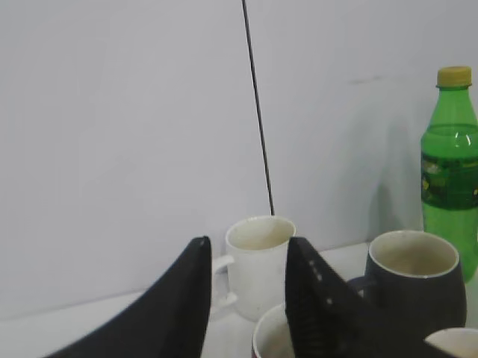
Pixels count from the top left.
### Would a 0.1 meters advance of the TCP along its approach vector fall short of the white mug @ x=258, y=262? Answer yes or no.
yes

### How should I move, left or right, to get my gripper in line with the white mug @ x=258, y=262?
right

